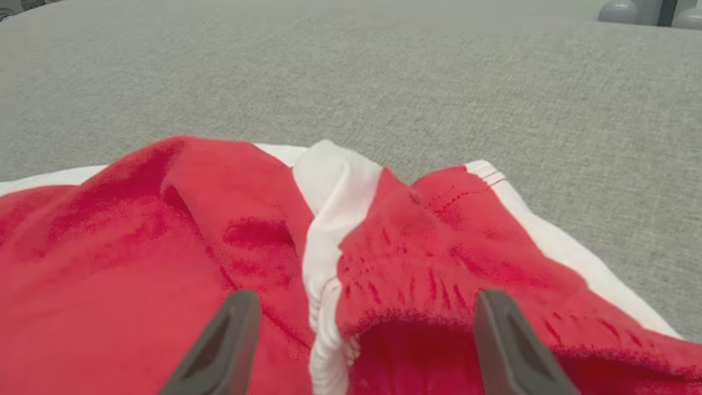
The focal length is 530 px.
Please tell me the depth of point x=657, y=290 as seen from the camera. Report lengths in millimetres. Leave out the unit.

154

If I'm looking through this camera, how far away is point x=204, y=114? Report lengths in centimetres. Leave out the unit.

28.1

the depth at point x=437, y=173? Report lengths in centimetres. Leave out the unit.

19.2

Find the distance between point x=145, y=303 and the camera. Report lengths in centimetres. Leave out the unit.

17.7

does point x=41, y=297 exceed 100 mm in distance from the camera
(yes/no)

Yes

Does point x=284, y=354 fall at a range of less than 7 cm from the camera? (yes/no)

No

